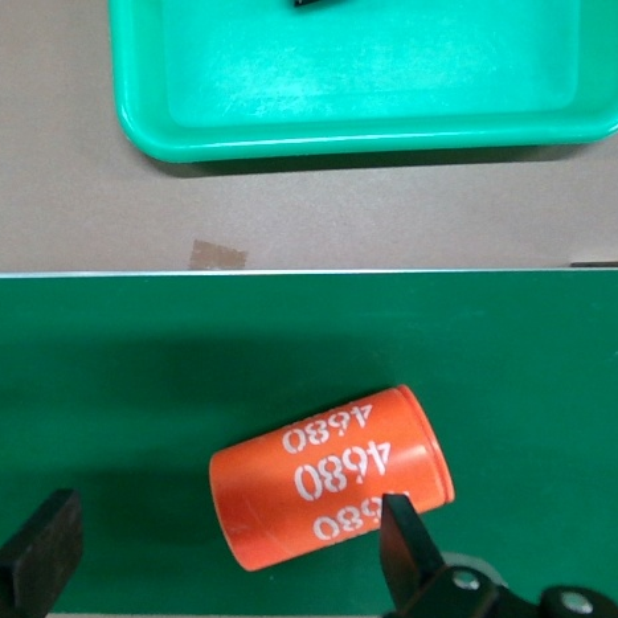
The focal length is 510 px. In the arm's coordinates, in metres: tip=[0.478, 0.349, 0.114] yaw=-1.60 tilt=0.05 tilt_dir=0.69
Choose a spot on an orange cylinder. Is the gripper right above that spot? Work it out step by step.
Orange cylinder: pixel (330, 477)
Where the gripper would land: (240, 480)
Offset right in the picture ~ 0.032 m
Offset up in the picture ~ 0.003 m
Picture right, in the arm's axes = (cos(yaw), sin(yaw)) = (cos(-1.60), sin(-1.60)) = (-0.029, -1.000)
Picture up, in the arm's axes = (-sin(yaw), cos(yaw)) = (1.000, -0.029)
Move = offset right * picture right + offset up * picture up = 0.032 * (-0.029, -1.000) + 0.003 * (1.000, -0.029) = (0.002, -0.032) m
New position = tip + move = (0.478, 0.349) + (0.002, -0.032) = (0.480, 0.317) m
Distance to move = sqrt(0.002**2 + (-0.032)**2) = 0.032 m
Lined up (within 0.02 m)? 0.032 >= 0.02, so no
